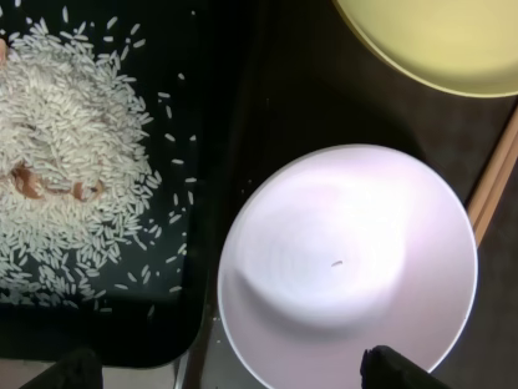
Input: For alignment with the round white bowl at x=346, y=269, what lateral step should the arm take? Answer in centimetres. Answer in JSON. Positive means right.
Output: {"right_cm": 6.5}
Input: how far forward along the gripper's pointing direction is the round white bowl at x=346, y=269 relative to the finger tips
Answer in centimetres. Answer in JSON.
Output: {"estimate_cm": 11.9}
